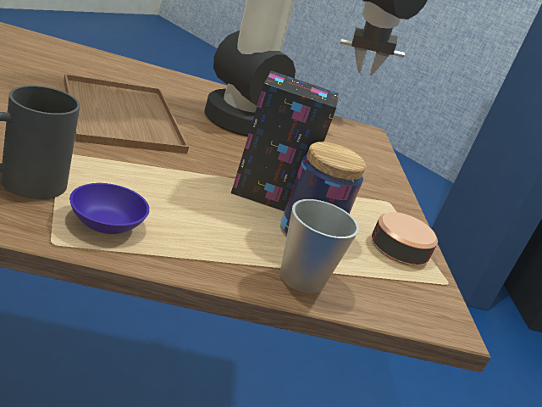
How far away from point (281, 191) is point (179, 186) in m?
0.137

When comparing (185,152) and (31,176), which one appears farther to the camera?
(185,152)

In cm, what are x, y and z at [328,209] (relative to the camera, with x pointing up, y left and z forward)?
(-0.6, -6.6, 72.7)

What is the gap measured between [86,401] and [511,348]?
4.429 ft

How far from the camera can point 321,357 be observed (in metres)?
1.710

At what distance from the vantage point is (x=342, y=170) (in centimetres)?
74.4

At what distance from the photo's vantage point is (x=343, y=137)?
3.904ft

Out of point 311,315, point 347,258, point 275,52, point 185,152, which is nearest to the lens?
point 311,315

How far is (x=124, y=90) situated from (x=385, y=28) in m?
0.480

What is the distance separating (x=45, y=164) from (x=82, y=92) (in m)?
0.343

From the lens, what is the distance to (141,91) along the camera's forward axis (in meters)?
1.085

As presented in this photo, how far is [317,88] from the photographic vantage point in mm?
832

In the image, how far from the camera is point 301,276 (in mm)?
697

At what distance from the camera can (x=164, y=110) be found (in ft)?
3.415

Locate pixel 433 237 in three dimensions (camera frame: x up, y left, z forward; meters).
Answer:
(-0.046, -0.219, 0.846)

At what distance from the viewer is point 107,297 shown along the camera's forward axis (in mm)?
1665

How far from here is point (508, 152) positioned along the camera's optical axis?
7.005 ft

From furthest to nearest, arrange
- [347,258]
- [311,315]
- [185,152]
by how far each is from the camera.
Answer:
[185,152], [347,258], [311,315]

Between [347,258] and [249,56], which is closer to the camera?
[347,258]

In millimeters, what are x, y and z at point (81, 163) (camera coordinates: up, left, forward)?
(52, 246, 813)

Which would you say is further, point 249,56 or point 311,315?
point 249,56

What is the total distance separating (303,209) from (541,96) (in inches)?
62.33

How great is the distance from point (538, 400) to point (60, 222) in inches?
63.78
